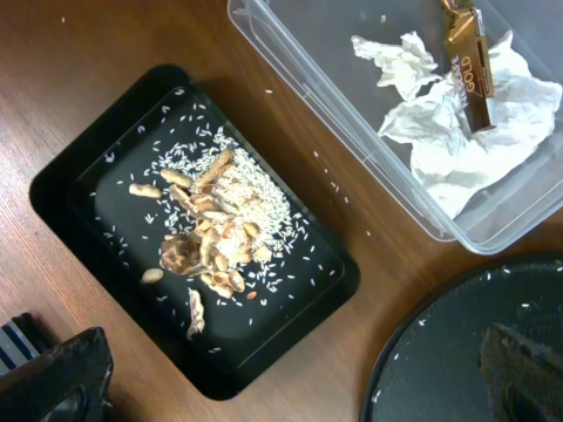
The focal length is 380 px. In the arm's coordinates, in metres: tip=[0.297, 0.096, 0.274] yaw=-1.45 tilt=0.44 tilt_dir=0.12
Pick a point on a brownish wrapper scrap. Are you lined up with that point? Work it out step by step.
Brownish wrapper scrap: pixel (466, 33)
Where the gripper would land: (297, 241)
Error right in the picture ~ 0.147 m
Error up in the picture ~ 0.190 m
Picture right, in the arm's axes = (cos(yaw), sin(yaw)) = (cos(-1.45), sin(-1.45)) = (0.121, -0.993)
Picture up, in the arm's axes = (-sin(yaw), cos(yaw)) = (0.993, 0.121)
Move = error right * picture right + error up * picture up = 0.147 * (0.121, -0.993) + 0.190 * (0.993, 0.121) = (0.206, -0.123) m
Target = tip + move = (0.297, 0.096) + (0.206, -0.123) = (0.503, -0.027) m
Distance to move = sqrt(0.206**2 + (-0.123)**2) = 0.240 m
Lined up (within 0.02 m)? 0.240 >= 0.02, so no
